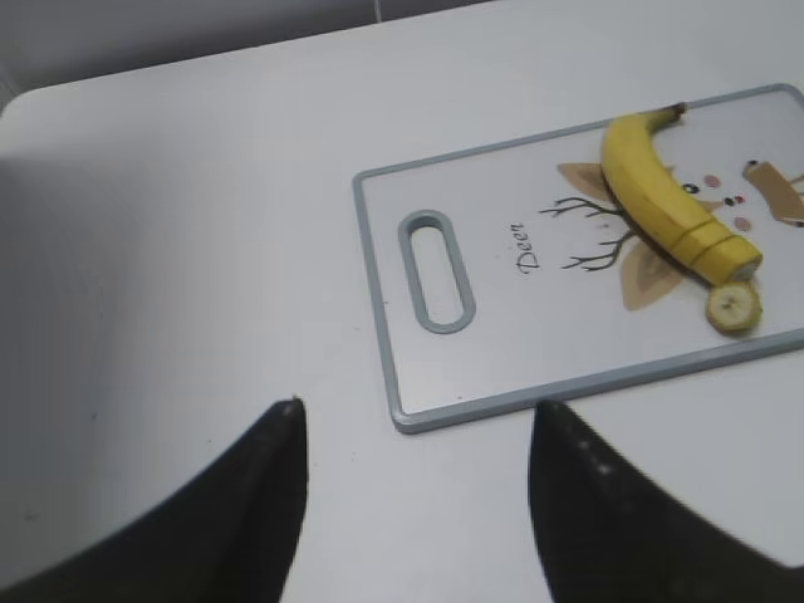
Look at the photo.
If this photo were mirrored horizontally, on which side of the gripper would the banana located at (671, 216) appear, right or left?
Left

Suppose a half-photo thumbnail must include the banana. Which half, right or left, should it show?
Right

